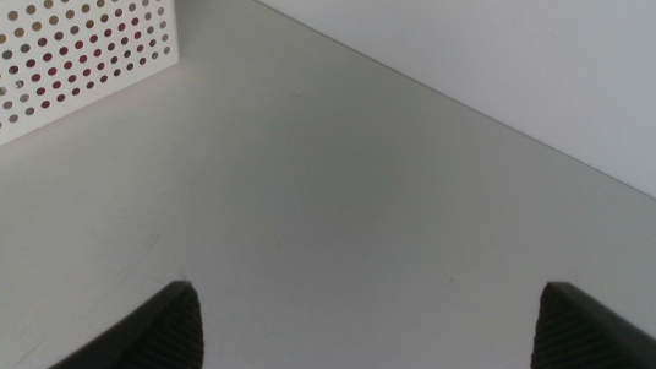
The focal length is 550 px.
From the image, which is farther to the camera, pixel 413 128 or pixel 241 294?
pixel 413 128

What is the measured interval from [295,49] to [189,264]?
1.155ft

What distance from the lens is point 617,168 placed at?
0.547 meters

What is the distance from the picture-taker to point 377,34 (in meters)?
0.645

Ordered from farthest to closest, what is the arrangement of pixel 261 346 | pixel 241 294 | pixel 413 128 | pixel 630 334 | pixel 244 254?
1. pixel 413 128
2. pixel 244 254
3. pixel 241 294
4. pixel 261 346
5. pixel 630 334

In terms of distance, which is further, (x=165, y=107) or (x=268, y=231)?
(x=165, y=107)

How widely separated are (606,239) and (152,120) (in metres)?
0.459

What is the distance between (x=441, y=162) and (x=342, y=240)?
149mm

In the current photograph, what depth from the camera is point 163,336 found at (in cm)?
9.8

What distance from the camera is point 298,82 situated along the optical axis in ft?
2.136

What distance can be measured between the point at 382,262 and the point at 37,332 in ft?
0.868

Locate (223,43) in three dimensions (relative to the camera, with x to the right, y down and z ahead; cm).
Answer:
(-13.3, -18.0, 70.5)

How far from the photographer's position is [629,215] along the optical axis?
0.522m

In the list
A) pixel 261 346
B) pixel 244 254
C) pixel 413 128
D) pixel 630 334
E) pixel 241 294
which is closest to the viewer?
pixel 630 334

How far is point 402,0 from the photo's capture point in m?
0.596

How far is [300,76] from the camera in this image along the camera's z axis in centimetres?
66.0

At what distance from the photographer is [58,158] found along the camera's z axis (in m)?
0.534

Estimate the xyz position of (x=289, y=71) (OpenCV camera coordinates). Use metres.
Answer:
(-0.047, -0.137, 0.668)

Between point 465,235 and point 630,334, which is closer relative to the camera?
point 630,334

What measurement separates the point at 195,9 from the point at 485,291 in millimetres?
553

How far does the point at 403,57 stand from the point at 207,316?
14.76 inches

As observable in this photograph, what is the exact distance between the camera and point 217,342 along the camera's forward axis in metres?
0.406

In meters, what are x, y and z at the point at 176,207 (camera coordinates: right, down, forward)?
(-0.135, 0.021, 0.497)
